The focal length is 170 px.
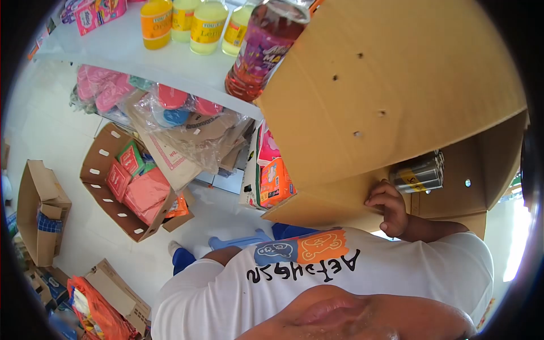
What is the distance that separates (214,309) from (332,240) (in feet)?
0.663

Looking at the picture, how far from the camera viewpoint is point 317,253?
0.237 meters

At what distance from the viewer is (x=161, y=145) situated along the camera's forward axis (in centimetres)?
44.9

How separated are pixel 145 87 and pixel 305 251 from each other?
0.616 m

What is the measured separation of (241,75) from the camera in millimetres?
192

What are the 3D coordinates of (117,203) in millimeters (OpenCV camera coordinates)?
(-657, 150, 526)

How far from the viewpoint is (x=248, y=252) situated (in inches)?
10.83

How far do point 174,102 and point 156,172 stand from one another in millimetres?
372

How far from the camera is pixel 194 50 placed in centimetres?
21.7

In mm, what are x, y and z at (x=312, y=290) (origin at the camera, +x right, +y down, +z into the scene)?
(30, 86, 98)

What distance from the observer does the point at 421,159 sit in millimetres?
294

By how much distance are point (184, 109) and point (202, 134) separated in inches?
3.77

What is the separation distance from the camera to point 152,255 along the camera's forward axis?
93.0 centimetres

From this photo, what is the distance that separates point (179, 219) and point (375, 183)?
30.72 inches

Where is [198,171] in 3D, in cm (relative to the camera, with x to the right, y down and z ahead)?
(-20.7, 0.7, 48.2)

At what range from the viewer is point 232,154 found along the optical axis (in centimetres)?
55.2

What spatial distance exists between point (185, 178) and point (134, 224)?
36.6 cm

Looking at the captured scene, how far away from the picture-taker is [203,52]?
222mm
